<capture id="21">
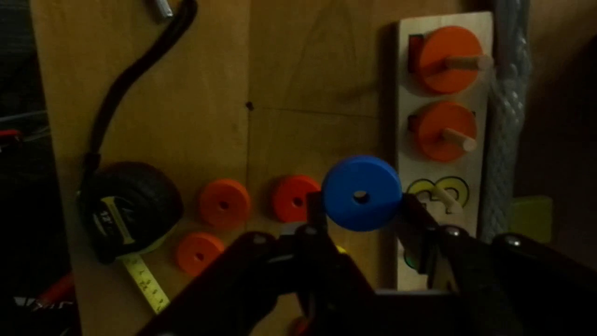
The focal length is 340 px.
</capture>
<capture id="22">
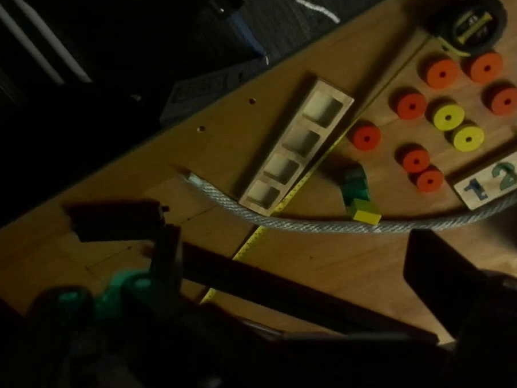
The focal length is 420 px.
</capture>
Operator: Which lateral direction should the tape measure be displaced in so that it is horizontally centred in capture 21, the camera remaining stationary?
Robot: Right
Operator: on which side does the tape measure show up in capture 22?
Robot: Right
